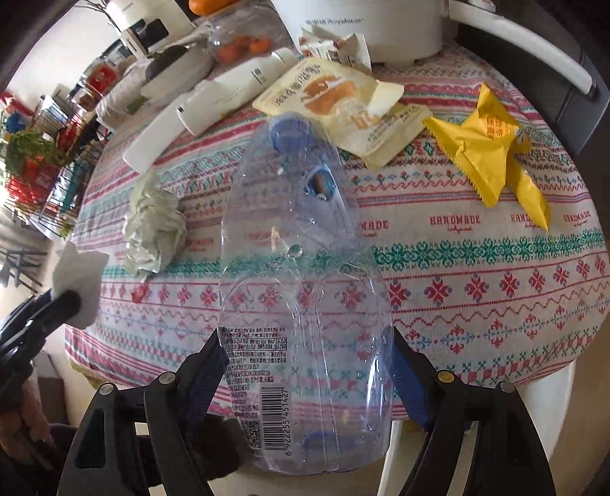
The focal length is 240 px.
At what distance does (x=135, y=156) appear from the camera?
22.8 cm

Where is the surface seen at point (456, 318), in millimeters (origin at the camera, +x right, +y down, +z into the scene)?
(93, 31, 122)

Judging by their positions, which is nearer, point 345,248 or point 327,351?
point 327,351

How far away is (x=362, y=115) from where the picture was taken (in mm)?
162

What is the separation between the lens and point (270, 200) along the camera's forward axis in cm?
16.1

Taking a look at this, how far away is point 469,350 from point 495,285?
4.6 centimetres

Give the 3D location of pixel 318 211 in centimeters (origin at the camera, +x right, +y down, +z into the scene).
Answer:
(0.8, -3.8, 15.2)

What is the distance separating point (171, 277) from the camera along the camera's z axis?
0.640 feet

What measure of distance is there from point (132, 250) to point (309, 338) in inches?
8.02

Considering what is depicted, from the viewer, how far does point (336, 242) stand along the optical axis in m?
0.14

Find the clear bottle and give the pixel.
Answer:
[301,275]

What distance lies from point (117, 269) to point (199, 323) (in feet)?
0.54

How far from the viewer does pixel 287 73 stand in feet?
0.60

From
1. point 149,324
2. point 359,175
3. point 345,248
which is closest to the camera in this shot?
point 345,248

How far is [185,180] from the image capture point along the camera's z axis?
0.23 m

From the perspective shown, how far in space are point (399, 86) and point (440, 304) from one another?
0.18m

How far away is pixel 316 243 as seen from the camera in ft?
0.47

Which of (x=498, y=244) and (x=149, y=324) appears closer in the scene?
(x=498, y=244)
